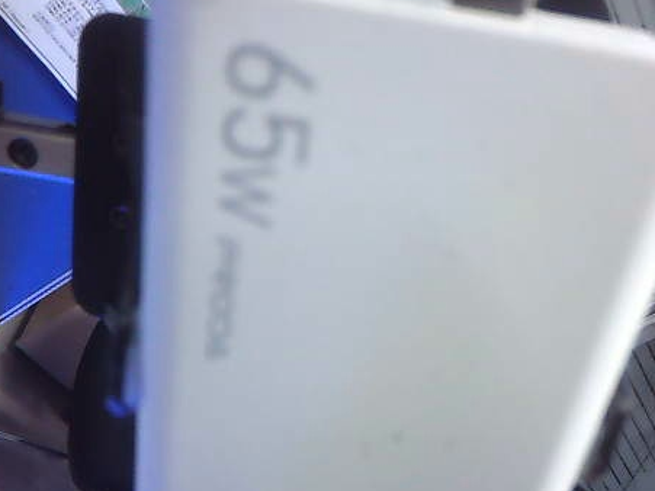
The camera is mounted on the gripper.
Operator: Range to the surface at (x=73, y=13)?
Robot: 0.57 m
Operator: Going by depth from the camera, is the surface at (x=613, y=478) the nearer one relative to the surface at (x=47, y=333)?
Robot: no
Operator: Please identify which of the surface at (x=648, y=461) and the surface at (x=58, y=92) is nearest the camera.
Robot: the surface at (x=58, y=92)
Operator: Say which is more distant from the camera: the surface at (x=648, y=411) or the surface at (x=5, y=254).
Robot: the surface at (x=648, y=411)
